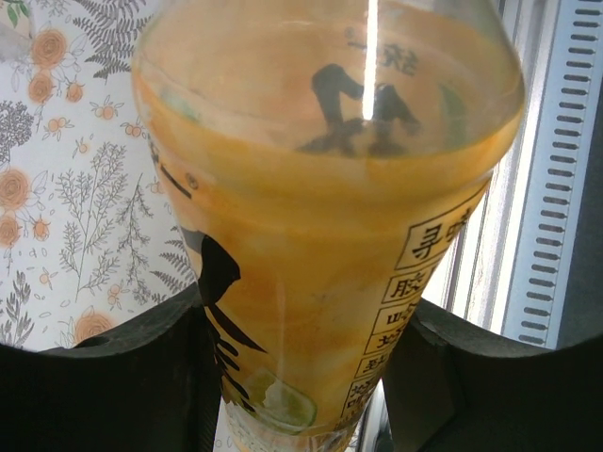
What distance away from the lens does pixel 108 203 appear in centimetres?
35.0

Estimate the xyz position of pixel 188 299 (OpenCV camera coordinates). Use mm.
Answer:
(-29, 20, 99)

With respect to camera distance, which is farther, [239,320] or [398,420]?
[398,420]

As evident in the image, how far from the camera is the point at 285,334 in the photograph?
0.070 m

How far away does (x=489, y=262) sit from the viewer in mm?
295

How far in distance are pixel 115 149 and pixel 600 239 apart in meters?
0.424

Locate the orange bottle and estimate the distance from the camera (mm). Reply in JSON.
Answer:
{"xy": [320, 235], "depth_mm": 58}

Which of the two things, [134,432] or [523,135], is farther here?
[523,135]

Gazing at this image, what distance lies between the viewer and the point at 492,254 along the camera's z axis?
29.5cm

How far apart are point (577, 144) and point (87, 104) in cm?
43.8

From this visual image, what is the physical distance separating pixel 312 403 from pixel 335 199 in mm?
57

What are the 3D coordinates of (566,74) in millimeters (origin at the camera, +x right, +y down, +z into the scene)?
(217, -123, 294)

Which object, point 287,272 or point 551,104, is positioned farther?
point 551,104

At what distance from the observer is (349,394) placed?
0.095 m

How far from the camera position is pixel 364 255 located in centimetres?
6.2

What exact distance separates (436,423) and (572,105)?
1.057ft

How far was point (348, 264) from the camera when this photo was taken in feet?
0.203

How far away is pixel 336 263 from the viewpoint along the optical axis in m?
0.061
